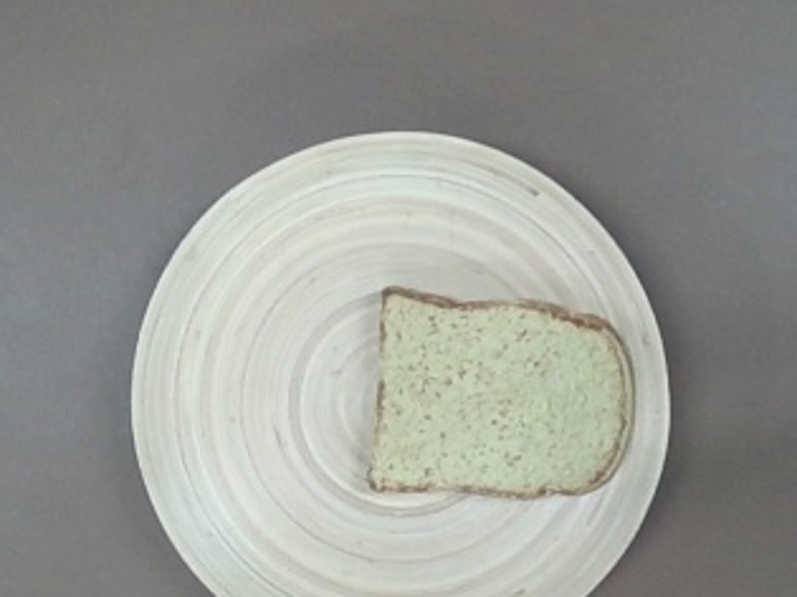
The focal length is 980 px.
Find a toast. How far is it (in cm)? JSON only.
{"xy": [502, 398], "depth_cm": 55.2}
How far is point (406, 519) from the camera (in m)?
0.58
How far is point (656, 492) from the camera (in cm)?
60.0
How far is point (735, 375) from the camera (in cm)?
59.3
